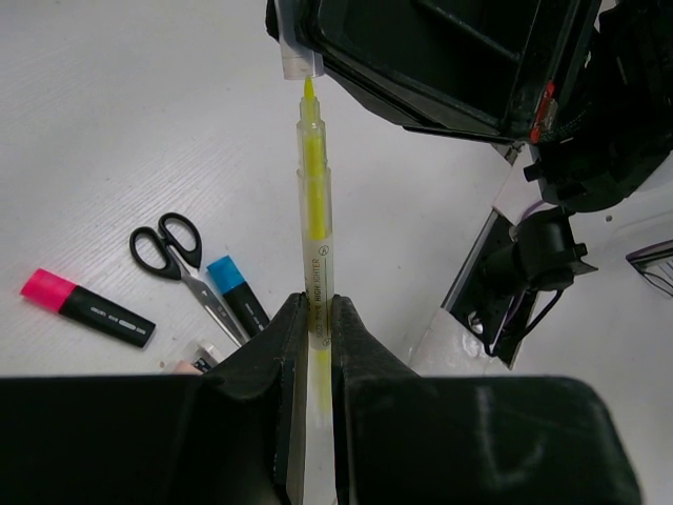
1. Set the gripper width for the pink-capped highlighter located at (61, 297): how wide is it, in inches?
1.0 in
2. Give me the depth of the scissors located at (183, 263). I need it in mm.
398 mm
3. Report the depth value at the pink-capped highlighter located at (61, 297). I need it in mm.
335 mm
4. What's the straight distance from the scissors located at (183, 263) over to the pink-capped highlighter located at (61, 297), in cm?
10.3 cm
